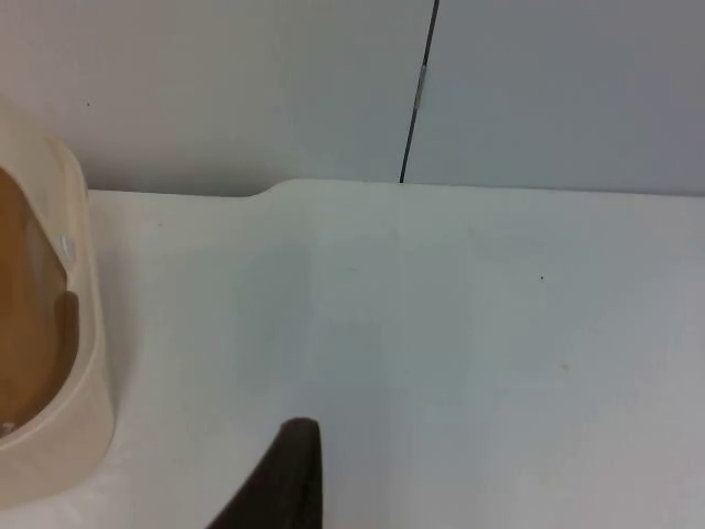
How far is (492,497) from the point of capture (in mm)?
507

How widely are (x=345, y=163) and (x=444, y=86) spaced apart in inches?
5.12

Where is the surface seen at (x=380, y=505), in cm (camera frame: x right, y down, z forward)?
(2.2, 16.4, 49.8)

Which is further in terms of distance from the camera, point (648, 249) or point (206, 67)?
point (648, 249)

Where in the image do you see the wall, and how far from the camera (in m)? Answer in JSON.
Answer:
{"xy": [220, 88], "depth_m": 0.582}

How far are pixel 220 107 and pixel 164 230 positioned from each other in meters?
0.127

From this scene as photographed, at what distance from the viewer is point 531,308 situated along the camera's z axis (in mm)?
612

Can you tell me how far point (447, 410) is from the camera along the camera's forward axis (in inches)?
21.50

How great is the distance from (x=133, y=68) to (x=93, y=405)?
290 mm

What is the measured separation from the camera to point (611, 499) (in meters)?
0.513

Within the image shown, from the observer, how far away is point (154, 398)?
535mm

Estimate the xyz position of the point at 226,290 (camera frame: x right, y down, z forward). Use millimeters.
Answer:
(-112, 6, 599)

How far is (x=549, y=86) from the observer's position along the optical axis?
58.1 cm

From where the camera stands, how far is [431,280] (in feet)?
2.041

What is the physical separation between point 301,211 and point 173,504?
0.981 feet

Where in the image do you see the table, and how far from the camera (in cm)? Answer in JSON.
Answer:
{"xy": [441, 308], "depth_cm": 60.5}

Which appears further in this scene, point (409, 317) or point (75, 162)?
point (409, 317)

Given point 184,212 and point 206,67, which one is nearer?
point 206,67

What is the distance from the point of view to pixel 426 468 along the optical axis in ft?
1.695
